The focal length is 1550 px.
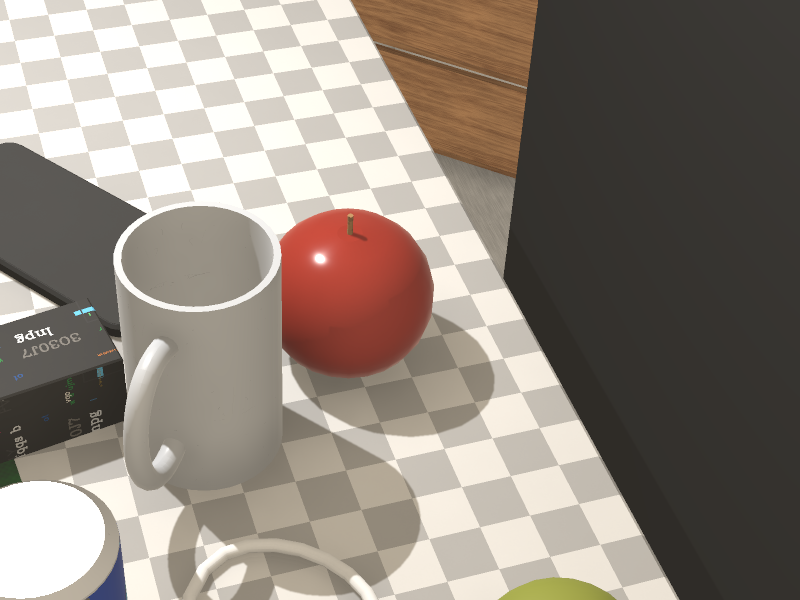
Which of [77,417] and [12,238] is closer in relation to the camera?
[77,417]

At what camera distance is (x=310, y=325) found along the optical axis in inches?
26.40

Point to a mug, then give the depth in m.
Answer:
[201, 346], 0.603 m

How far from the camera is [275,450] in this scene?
26.62 inches

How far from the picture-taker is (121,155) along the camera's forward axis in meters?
0.826

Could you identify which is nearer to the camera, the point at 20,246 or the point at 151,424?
the point at 151,424

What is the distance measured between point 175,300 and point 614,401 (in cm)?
53.7

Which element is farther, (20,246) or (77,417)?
(20,246)

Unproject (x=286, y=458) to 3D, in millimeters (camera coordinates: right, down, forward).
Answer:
(-50, 69, 678)

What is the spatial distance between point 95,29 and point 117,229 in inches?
7.56

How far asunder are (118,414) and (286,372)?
0.264 feet

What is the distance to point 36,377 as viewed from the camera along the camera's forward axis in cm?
65.2

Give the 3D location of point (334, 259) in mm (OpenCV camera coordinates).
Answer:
(-28, -18, 669)

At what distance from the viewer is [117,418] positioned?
0.684m

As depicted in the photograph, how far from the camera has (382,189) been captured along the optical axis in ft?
2.677

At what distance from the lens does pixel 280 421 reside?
2.208 ft

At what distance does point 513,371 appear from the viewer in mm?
723

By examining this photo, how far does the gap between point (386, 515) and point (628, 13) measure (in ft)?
1.509
